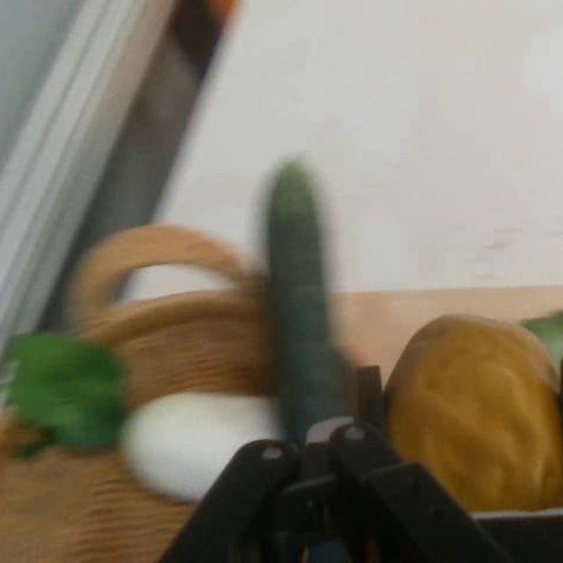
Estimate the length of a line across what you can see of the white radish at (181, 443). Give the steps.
True size ~ 7.2 cm
Endpoints: (139, 478), (241, 395)
Size in the image = sqrt((241 - 139)**2 + (478 - 395)**2) = 132 px
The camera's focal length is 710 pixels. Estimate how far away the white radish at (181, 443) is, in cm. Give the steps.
Depth = focal length * true size / size in the image = 710 * 7.2 / 132 = 38.7 cm
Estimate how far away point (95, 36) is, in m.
0.695
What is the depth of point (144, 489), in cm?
42.7
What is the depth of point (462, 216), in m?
0.531
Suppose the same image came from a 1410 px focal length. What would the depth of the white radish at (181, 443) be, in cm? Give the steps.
Depth = focal length * true size / size in the image = 1410 * 7.2 / 132 = 76.9 cm
